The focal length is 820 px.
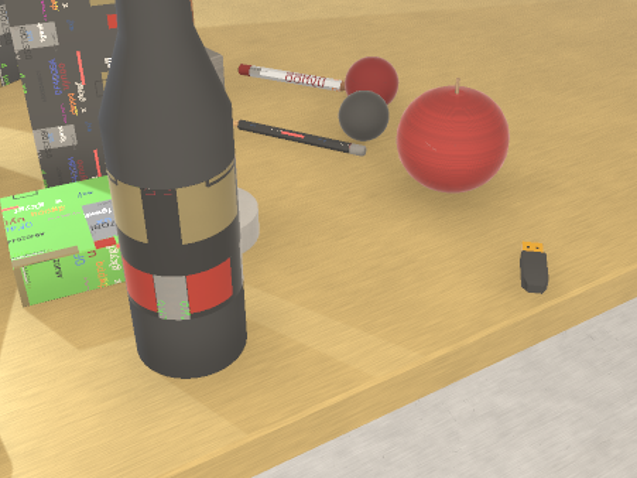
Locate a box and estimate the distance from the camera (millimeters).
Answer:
(62, 241), 466 millimeters

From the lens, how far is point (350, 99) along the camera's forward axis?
59.9cm

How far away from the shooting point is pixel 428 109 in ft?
1.724

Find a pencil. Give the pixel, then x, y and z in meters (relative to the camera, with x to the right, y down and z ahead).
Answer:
(291, 77), at (-0.023, -0.139, 0.695)

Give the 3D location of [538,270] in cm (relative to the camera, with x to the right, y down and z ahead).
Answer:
(12.6, 1.8, 47.8)

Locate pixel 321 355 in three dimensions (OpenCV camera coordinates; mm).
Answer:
(1, 61, 434)

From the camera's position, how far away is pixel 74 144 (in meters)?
0.529

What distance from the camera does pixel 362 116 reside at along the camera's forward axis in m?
0.593

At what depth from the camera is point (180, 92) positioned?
0.335 metres

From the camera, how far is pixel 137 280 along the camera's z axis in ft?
1.277

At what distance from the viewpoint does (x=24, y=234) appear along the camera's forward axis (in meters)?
0.472

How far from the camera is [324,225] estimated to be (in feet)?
1.738
